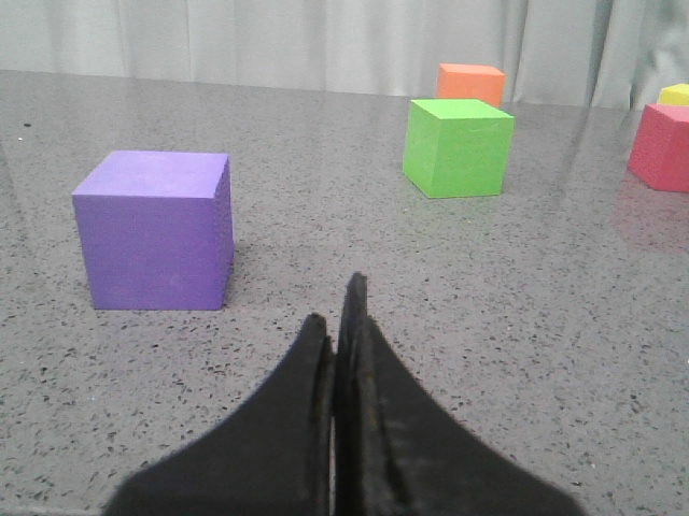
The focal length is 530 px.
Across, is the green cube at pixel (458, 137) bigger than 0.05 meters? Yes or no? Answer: yes
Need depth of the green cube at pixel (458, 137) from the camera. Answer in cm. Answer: About 38 centimeters from the camera.
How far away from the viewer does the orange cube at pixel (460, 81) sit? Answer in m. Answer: 0.57 meters or so.
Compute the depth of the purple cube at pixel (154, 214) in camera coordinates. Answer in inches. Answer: It's 9 inches away.
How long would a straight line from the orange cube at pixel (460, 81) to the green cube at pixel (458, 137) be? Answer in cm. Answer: It's about 21 centimeters.
